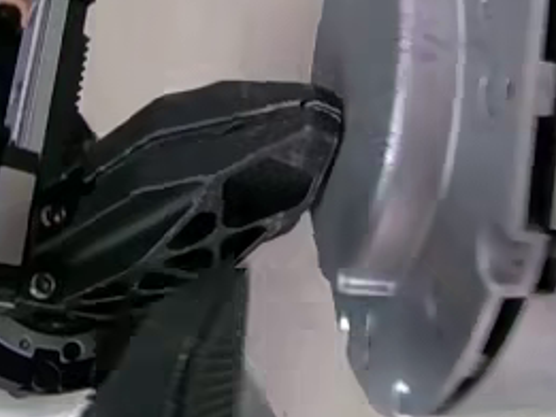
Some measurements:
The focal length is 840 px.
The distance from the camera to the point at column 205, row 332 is 8.8 cm.
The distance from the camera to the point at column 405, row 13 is 8.8 cm.
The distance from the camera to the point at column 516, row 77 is 7.3 cm.
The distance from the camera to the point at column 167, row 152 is 12.7 cm.
